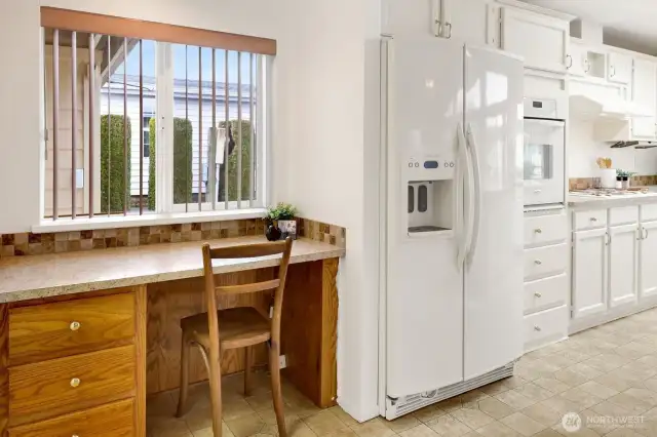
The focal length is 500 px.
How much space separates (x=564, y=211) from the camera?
3.45 metres

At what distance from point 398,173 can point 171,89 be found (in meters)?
1.32

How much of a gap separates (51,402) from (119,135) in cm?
134

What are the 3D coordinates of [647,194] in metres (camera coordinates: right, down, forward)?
(2.66, -0.20, 4.20)

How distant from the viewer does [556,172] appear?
3398mm

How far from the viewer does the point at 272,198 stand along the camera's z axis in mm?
3064

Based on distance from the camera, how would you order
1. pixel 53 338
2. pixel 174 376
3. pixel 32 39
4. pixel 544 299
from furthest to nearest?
pixel 544 299 → pixel 174 376 → pixel 32 39 → pixel 53 338

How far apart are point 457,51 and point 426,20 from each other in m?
0.27

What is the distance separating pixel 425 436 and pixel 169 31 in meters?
2.37

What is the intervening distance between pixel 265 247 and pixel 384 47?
3.62 ft

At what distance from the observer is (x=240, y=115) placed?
2967 millimetres

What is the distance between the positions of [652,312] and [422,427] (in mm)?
2957

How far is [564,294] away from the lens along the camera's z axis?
3506 millimetres

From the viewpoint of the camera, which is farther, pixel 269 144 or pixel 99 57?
pixel 269 144

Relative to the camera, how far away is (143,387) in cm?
204

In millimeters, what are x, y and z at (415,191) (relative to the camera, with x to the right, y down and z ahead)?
(446, -140, 2590)

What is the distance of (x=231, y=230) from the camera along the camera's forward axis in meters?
2.92

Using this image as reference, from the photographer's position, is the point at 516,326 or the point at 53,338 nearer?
the point at 53,338

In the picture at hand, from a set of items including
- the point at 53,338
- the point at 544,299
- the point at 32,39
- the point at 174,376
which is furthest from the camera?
the point at 544,299

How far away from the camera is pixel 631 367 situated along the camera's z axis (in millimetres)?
3084

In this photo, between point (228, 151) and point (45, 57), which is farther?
point (228, 151)

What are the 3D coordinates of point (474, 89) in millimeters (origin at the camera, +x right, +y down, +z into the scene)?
(747, -658, 2568)

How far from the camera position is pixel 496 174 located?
2.70 meters
